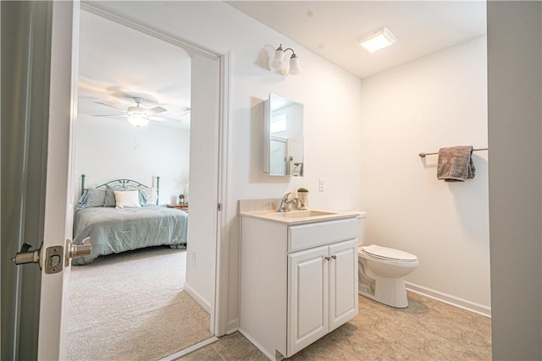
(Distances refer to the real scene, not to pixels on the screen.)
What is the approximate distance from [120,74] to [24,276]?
295 cm

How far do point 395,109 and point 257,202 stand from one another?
189 cm

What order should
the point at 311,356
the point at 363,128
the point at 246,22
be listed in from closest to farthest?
the point at 311,356 < the point at 246,22 < the point at 363,128

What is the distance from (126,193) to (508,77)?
529 cm

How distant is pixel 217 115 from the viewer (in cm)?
174

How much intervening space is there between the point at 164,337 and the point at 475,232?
262cm

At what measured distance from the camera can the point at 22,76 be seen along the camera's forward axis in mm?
709

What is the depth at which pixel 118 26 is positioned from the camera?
2031 millimetres

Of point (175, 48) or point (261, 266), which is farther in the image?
point (175, 48)

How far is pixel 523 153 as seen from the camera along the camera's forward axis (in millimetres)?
550

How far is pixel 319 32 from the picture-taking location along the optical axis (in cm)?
204

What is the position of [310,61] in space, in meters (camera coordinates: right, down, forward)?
(0.38, -1.16, 2.33)

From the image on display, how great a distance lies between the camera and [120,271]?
2881 millimetres

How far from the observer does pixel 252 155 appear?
6.18 feet

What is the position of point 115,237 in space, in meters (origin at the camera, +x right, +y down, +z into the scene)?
(-2.15, 0.78, 3.30)

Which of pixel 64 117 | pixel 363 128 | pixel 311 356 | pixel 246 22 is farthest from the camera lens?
pixel 363 128

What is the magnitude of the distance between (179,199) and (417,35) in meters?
5.48

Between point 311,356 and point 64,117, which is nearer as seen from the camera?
point 64,117

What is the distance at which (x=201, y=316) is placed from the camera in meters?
1.93

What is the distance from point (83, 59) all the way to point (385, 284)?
3.80 meters

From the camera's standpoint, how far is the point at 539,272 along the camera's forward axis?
1.72ft

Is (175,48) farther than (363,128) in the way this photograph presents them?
No

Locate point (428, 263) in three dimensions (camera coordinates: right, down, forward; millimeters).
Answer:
(1535, 811, 2332)
